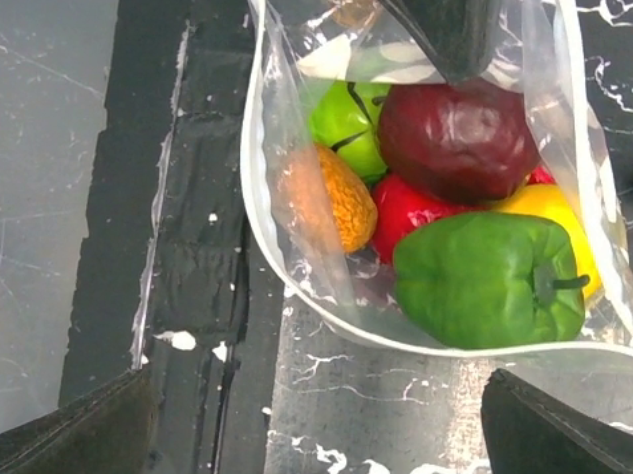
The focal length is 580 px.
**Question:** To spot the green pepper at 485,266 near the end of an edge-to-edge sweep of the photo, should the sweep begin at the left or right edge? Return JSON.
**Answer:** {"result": "left"}

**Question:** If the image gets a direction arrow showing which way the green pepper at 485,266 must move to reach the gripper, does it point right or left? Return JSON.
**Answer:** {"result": "left"}

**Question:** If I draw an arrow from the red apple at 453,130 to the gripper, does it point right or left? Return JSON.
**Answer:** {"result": "left"}

